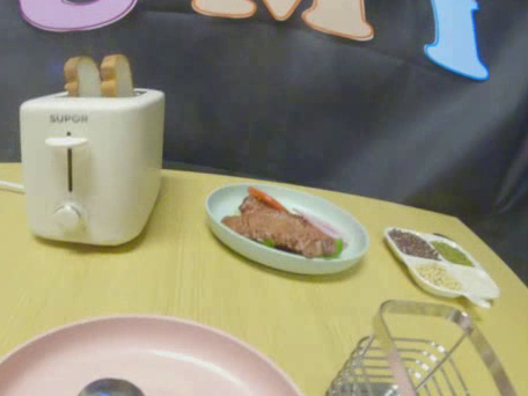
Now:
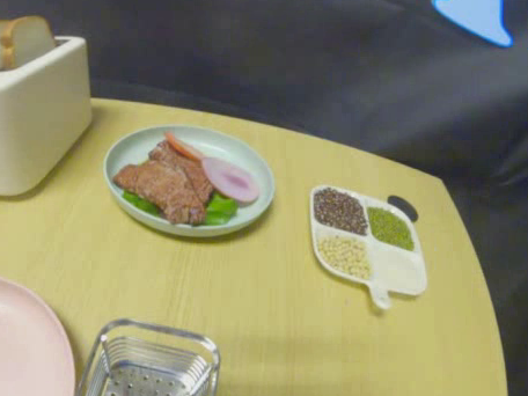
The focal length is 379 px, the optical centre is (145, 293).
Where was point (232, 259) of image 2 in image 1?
[360, 289]
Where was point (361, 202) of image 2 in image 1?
[422, 237]
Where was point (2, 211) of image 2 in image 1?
[101, 263]
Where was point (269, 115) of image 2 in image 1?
[303, 181]
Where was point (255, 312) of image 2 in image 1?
[402, 332]
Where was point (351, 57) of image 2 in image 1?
[369, 115]
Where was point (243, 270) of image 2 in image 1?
[372, 299]
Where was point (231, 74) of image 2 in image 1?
[267, 143]
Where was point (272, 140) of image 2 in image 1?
[324, 198]
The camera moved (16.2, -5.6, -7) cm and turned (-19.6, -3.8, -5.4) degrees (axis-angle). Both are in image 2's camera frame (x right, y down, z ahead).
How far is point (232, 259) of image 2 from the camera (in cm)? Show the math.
Same point in image 1: (360, 289)
Lens distortion: too large to triangulate
Depth ~ 39.3 cm
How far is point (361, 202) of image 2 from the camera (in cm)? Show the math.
Same point in image 1: (422, 237)
Lens distortion: too large to triangulate
Depth ~ 43.0 cm
